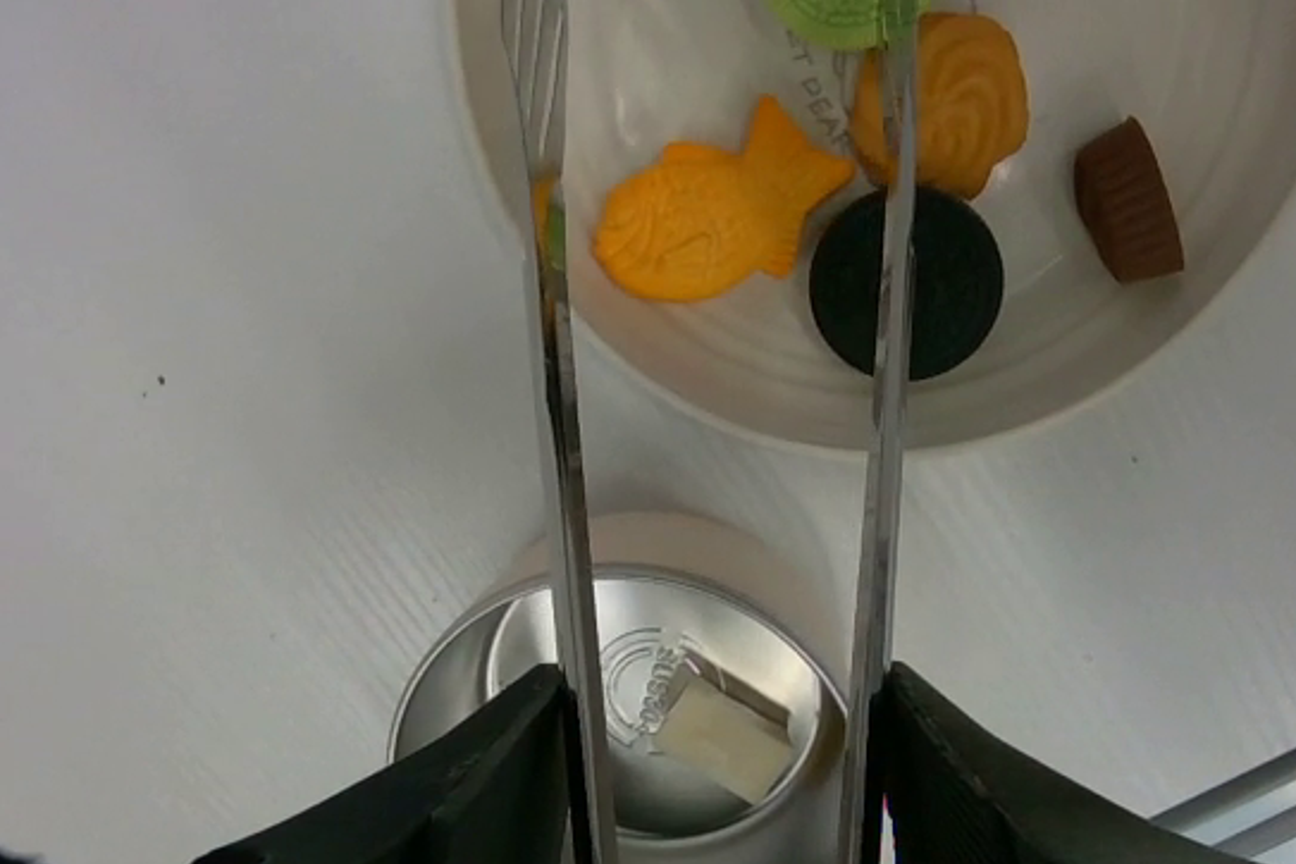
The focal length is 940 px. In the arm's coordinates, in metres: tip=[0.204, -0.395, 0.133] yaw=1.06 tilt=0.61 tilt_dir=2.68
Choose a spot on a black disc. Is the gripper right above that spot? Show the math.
Black disc: pixel (958, 268)
Going straight down, the gripper lands at: (732, 575)
Offset right in the picture: about 0.053 m
Offset up in the picture: about 0.067 m
Picture right, in the arm's axes = (cos(yaw), sin(yaw)) = (cos(1.06), sin(1.06)) = (0.489, 0.872)
Picture up, in the arm's axes = (-sin(yaw), cos(yaw)) = (-0.872, 0.489)
Move = offset right * picture right + offset up * picture up = 0.053 * (0.489, 0.872) + 0.067 * (-0.872, 0.489) = (-0.033, 0.079) m
New position = tip + move = (0.204, -0.395) + (-0.033, 0.079) = (0.171, -0.316) m
Length of the move = sqrt((-0.033)^2 + 0.079^2) = 0.086 m
Lined up (within 0.02 m)? 0.086 >= 0.02, so no
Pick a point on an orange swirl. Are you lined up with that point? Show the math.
Orange swirl: pixel (974, 110)
Going straight down, the gripper lands at: (732, 575)
Offset right in the picture: about 0.056 m
Offset up in the picture: about 0.103 m
Picture right, in the arm's axes = (cos(yaw), sin(yaw)) = (cos(1.06), sin(1.06)) = (0.489, 0.872)
Picture up, in the arm's axes = (-sin(yaw), cos(yaw)) = (-0.872, 0.489)
Move = offset right * picture right + offset up * picture up = 0.056 * (0.489, 0.872) + 0.103 * (-0.872, 0.489) = (-0.062, 0.099) m
New position = tip + move = (0.204, -0.395) + (-0.062, 0.099) = (0.142, -0.296) m
Length of the move = sqrt((-0.062)^2 + 0.099^2) = 0.117 m
Lined up (within 0.02 m)? 0.117 >= 0.02, so no
